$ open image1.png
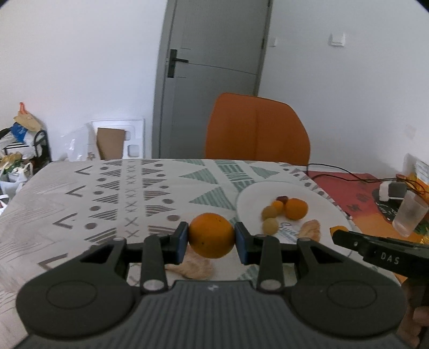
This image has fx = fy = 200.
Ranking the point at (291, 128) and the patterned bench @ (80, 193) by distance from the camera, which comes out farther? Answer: That's the point at (291, 128).
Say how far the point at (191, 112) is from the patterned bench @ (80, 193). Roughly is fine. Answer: Estimated: 142 cm.
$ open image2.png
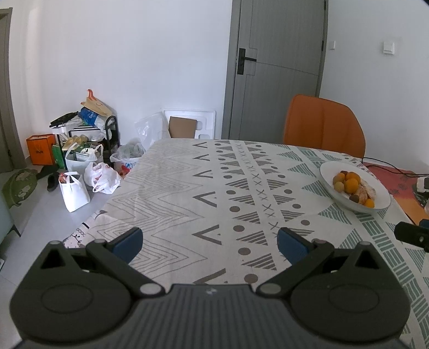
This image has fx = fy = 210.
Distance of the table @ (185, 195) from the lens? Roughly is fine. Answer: Estimated at 38 cm.
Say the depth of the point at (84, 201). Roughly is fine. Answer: Close to 134 cm.
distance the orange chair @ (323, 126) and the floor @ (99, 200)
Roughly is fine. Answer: roughly 162 cm
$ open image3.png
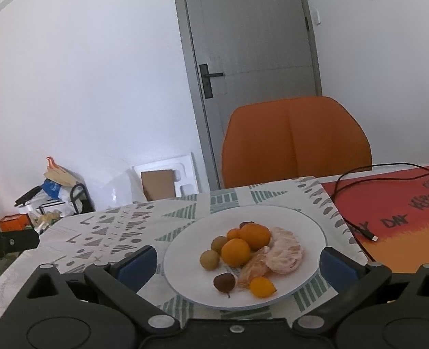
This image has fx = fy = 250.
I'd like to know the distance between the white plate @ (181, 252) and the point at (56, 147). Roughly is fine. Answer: My estimate is 198 cm.
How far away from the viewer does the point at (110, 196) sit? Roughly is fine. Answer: Depth: 174 cm.
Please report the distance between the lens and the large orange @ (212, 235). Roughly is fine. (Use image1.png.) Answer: The camera is 13 cm from the large orange @ (212, 235).
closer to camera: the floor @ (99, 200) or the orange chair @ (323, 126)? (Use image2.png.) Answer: The orange chair is nearer.
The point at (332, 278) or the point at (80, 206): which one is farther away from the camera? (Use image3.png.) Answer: The point at (80, 206) is further away.
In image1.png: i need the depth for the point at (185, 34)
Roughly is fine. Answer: It's 125 cm away.
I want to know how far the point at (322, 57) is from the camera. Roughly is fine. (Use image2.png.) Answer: The depth is 147 cm.
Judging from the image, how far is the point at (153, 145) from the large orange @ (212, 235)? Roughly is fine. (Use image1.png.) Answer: Best guess: 164 cm.
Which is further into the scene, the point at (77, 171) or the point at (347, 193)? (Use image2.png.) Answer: The point at (77, 171) lies farther out.
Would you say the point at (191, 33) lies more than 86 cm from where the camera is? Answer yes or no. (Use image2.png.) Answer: Yes.
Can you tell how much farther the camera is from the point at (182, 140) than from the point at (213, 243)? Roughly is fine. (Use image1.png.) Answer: The point at (182, 140) is farther by 157 cm.
